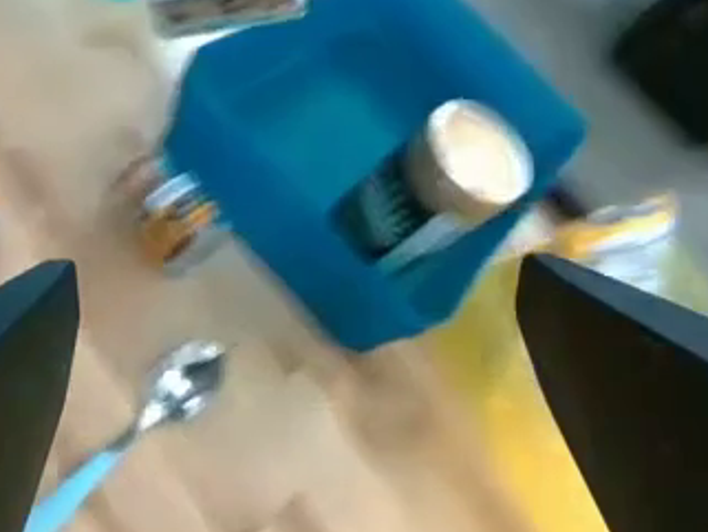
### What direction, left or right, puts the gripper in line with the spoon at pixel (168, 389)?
Left

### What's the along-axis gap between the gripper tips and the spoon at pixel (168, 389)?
0.177 m

